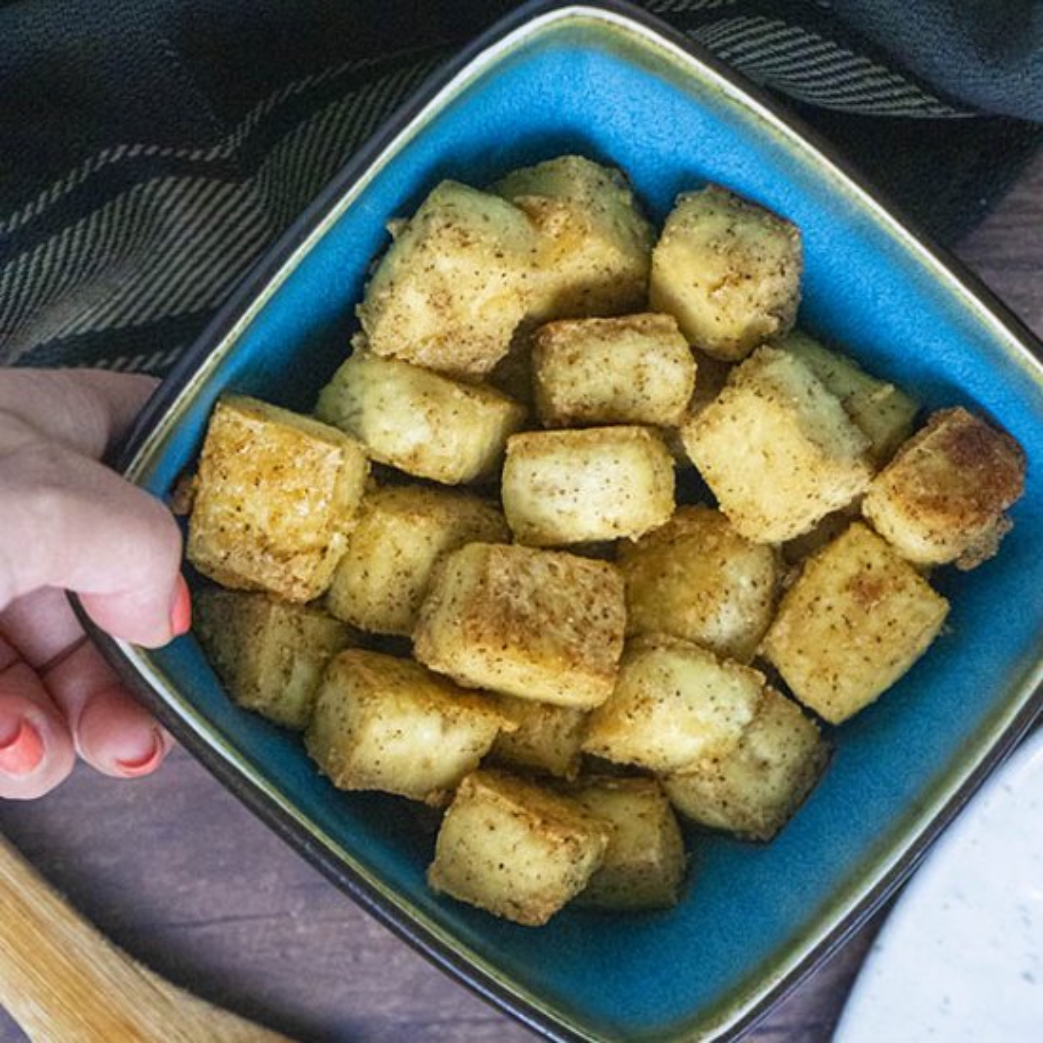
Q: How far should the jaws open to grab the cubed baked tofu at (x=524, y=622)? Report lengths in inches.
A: Around 1.0 inches.
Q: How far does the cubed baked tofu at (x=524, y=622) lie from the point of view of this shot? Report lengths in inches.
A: Around 11.5 inches.
